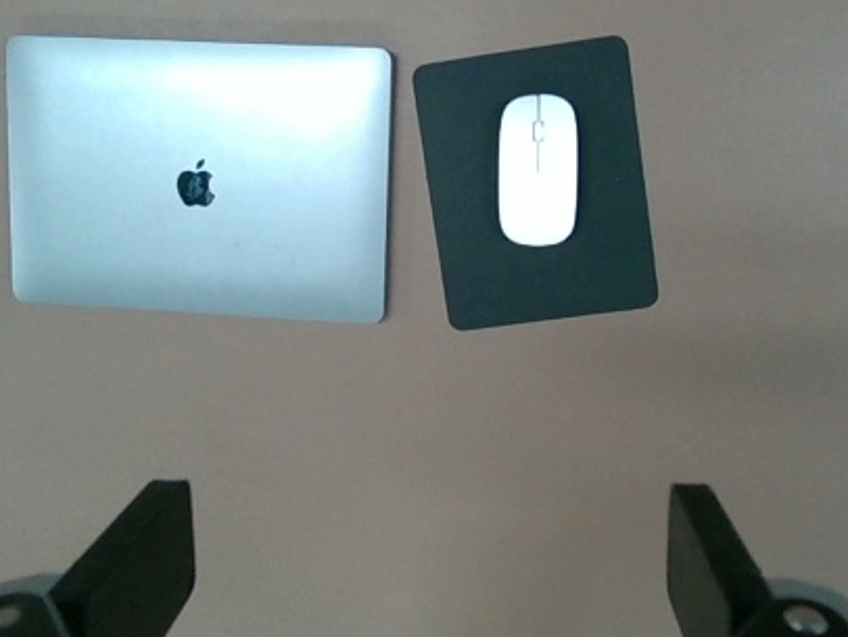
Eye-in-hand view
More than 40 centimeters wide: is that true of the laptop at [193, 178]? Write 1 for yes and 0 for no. 0
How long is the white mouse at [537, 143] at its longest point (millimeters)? 112 millimeters
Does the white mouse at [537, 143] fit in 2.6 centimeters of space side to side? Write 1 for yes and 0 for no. 0
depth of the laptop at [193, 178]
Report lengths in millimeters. 628 millimeters
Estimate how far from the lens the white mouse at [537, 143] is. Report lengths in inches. 23.6 inches
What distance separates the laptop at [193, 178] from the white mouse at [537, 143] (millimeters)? 268 millimeters
